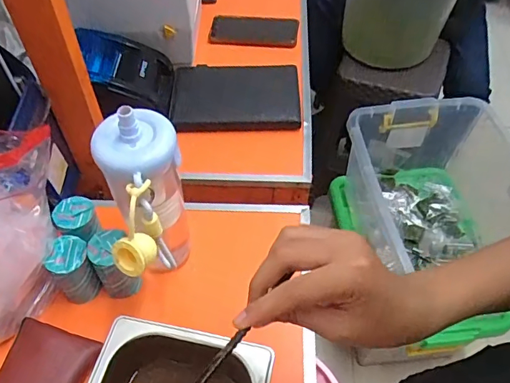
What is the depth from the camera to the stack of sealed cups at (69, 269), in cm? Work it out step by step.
Edges: (58, 236), (83, 304)
Physical span across the view: about 8.6 cm
Span in pixels = sqrt((83 - 58)^2 + (304 - 236)^2) = 72 px
Focal length: about 450 px
Depth = focal length * physical span / span in pixels = 450 * 8.6 / 72 = 53.8 cm
